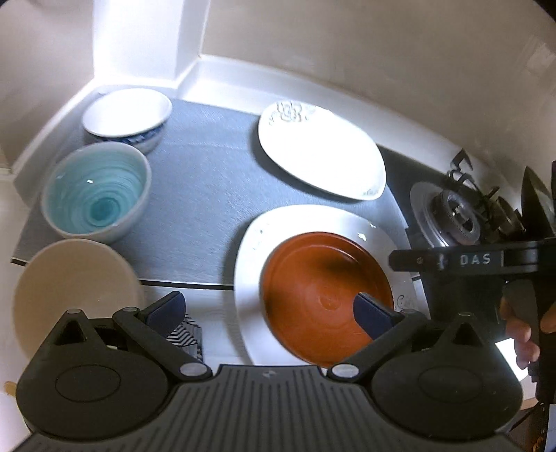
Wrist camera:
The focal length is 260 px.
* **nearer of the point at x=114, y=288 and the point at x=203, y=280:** The point at x=114, y=288
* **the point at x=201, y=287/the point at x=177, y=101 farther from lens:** The point at x=177, y=101
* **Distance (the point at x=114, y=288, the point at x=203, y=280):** 9 centimetres
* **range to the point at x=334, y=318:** 24 centimetres
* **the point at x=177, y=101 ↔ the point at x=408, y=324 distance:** 41 centimetres
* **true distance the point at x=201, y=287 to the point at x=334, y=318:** 13 centimetres
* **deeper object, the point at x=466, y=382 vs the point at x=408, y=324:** The point at x=408, y=324
